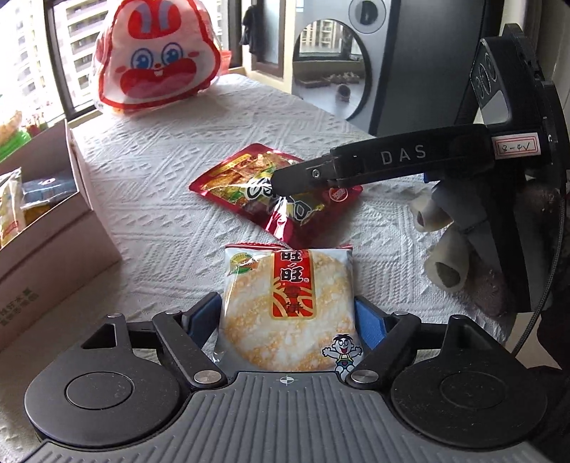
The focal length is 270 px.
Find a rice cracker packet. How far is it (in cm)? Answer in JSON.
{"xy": [285, 306], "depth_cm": 12.8}
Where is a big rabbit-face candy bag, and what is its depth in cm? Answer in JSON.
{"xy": [156, 57], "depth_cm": 29.5}
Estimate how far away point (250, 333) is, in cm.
12.2
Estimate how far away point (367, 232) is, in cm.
20.0
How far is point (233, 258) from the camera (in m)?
0.149
